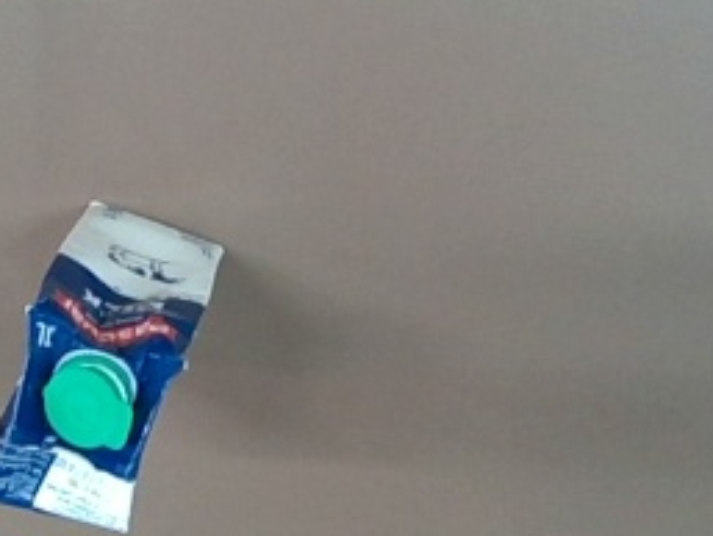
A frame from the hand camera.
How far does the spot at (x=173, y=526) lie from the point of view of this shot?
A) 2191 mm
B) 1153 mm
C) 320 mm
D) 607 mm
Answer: D)
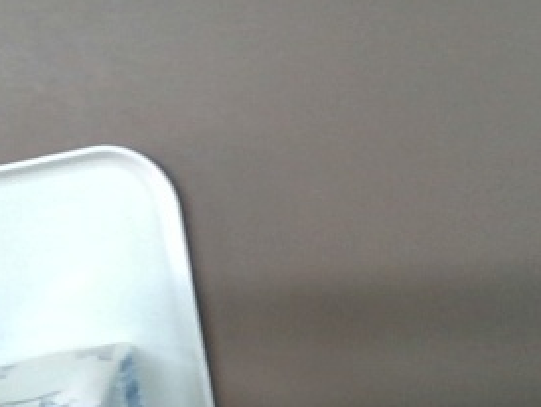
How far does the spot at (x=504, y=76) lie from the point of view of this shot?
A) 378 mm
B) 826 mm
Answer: A)
